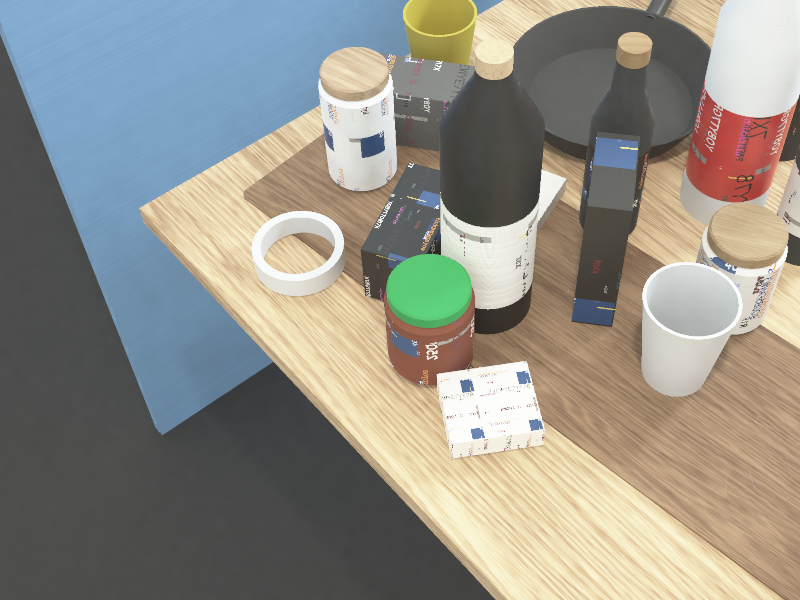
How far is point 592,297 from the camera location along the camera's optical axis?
3.504 feet

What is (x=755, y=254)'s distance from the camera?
1.00m

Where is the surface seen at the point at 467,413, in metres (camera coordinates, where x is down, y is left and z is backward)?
(0.101, -0.060, -1.013)

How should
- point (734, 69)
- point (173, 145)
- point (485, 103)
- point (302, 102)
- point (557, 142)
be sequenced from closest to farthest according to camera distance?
1. point (485, 103)
2. point (734, 69)
3. point (557, 142)
4. point (173, 145)
5. point (302, 102)

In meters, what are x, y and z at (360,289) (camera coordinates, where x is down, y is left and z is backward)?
(-0.011, 0.040, -1.143)

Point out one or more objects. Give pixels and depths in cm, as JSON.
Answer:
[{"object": "jar", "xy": [358, 118], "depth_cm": 113.3}]

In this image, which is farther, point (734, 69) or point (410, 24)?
point (410, 24)

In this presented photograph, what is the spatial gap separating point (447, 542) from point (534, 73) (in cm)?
59.4

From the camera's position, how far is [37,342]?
204.3 cm

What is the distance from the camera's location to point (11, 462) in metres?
1.89

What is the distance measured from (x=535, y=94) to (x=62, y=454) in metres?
1.05

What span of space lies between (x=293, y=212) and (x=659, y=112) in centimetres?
43.3

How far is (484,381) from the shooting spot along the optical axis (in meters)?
1.03

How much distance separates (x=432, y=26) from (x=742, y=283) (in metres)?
0.49

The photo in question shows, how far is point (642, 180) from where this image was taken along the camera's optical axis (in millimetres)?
1115

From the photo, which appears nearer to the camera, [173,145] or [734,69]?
[734,69]

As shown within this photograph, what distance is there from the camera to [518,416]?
100.9 centimetres

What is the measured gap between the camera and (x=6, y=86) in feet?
8.13
